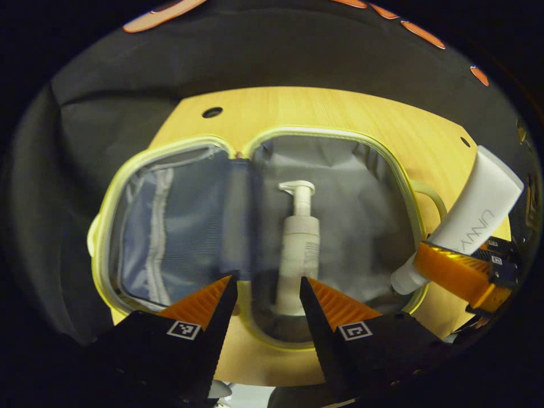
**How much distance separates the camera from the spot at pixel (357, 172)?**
11.2 inches

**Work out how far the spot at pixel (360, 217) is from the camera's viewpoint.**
9.9 inches

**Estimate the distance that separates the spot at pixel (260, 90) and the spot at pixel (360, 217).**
19.4 inches

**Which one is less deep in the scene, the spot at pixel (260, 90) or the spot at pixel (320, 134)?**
The spot at pixel (320, 134)

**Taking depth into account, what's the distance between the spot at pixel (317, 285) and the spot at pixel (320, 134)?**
9.8 inches

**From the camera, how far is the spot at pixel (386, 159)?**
9.6 inches

